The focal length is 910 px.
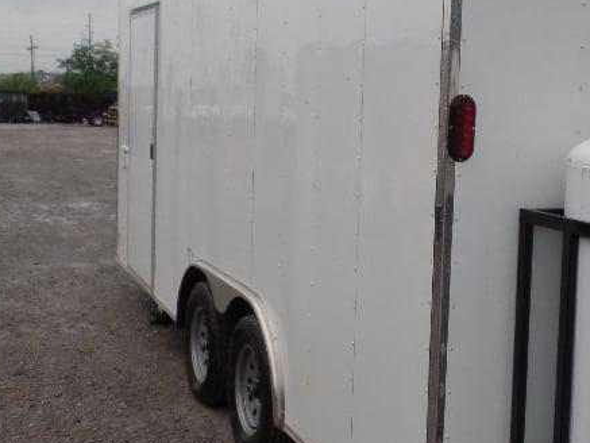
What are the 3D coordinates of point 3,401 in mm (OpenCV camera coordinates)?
(-1738, 1074, 5631)

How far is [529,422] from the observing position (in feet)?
9.53

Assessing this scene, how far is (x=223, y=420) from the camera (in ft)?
17.3

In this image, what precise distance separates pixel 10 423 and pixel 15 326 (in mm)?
2242

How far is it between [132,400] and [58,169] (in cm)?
1461

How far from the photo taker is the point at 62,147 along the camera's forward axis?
25562 mm

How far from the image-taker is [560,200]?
287cm

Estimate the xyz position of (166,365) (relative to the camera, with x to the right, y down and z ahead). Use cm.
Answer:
(-87, 98, 637)

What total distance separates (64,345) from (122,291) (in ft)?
5.99

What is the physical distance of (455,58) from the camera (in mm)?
2665

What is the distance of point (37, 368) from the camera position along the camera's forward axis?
6.32 metres

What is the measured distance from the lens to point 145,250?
6743 mm

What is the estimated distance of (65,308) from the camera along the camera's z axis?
26.1 feet

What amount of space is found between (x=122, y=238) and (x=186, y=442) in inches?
115

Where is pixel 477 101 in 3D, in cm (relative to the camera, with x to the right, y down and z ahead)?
(56, -36, 272)

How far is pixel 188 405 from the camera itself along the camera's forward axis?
5.56 metres

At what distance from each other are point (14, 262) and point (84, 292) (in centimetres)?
170
